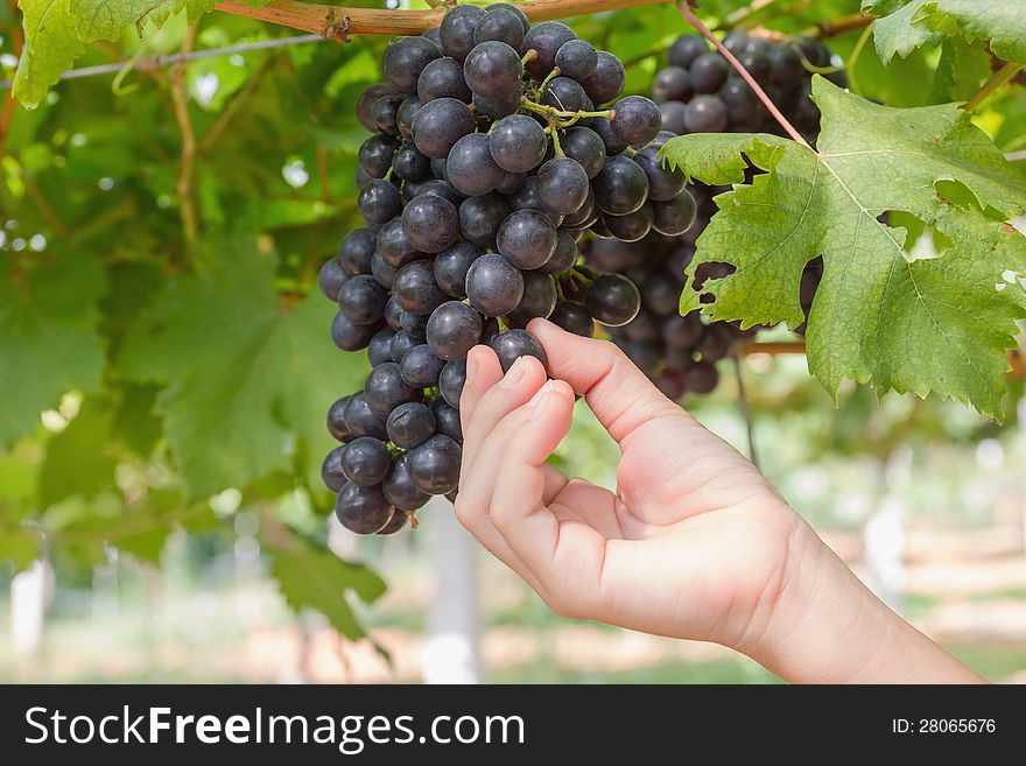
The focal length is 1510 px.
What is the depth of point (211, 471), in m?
0.909
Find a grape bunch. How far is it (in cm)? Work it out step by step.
Position in the image: (478, 237)
Endpoints: (348, 526), (567, 27)
Apparent span = √((567 − 348)² + (526 − 27)²) = 545 px
Real span ≈ 22.5 cm
Depth = focal length × real span ÷ apparent span = 1510 × 22.5 ÷ 545 = 62.3 cm
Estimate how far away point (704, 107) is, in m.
0.797
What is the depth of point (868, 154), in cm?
64.5
